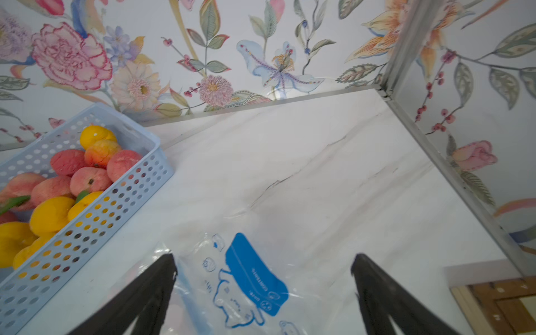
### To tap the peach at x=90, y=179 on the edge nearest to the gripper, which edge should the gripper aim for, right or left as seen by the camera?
right

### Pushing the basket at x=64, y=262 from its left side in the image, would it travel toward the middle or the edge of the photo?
the middle

